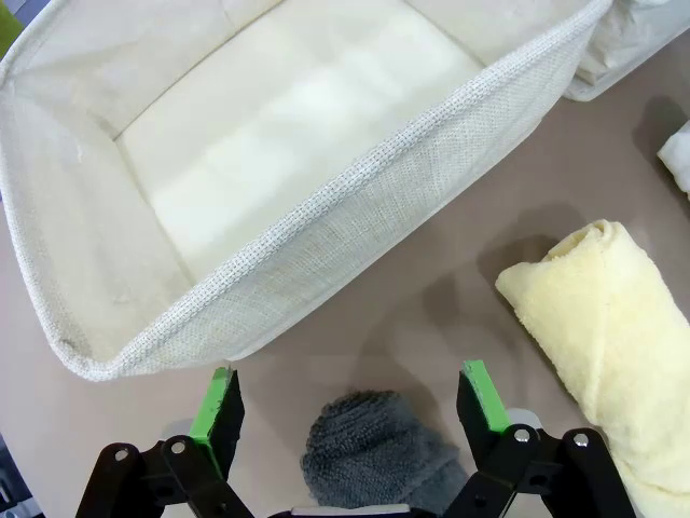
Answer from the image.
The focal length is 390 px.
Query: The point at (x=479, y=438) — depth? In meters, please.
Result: ~0.106 m
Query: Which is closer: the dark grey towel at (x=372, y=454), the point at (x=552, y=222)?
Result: the dark grey towel at (x=372, y=454)
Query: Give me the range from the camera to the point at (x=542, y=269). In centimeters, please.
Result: ~18.0 cm
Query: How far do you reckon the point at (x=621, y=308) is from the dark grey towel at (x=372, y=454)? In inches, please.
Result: ~5.5 in
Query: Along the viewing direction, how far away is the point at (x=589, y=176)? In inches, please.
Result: ~9.1 in
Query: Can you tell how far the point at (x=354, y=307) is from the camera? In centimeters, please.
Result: ~24.3 cm
